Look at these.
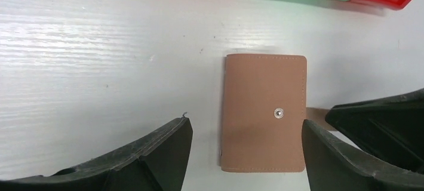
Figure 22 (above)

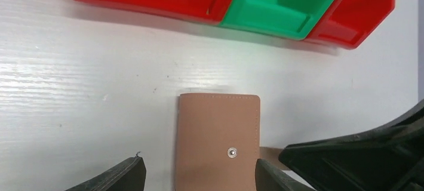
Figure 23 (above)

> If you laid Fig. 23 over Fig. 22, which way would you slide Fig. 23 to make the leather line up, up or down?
up
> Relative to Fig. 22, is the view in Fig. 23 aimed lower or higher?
higher
